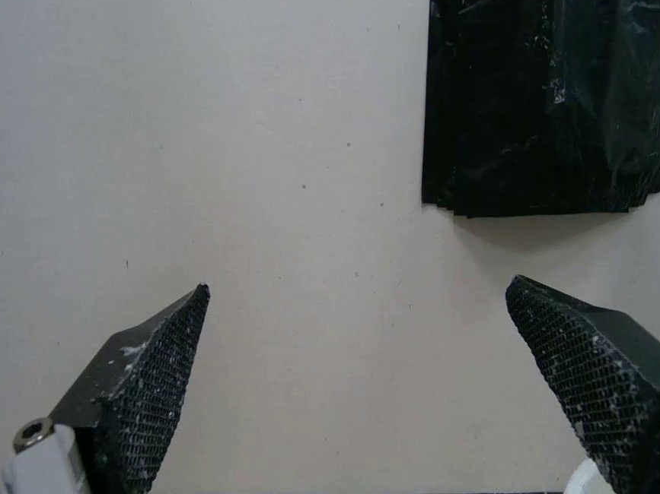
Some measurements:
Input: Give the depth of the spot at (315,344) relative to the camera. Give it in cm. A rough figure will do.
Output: Looks like 55 cm.
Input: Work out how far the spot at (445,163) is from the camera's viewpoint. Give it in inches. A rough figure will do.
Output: It's about 19 in away.
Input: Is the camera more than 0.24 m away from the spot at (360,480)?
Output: yes
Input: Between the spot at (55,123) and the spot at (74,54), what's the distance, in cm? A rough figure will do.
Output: approx 8 cm
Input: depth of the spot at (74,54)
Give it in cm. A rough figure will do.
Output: The camera is 50 cm from the spot at (74,54).
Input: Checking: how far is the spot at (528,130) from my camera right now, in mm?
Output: The spot at (528,130) sits about 443 mm away.
